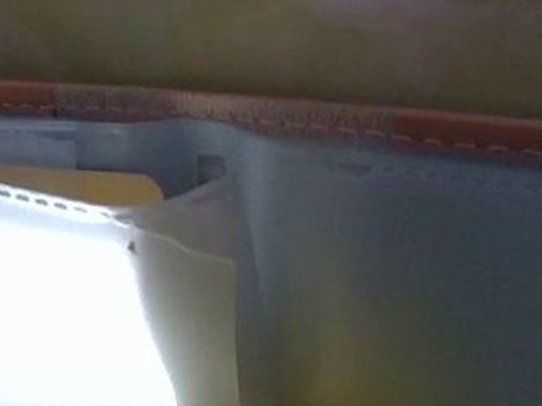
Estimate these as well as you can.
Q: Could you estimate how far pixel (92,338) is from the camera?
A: 9.0 centimetres
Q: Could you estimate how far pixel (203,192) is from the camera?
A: 7.9 centimetres
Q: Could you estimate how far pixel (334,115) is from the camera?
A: 7.4 centimetres
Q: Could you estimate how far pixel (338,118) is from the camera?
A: 7.4 centimetres
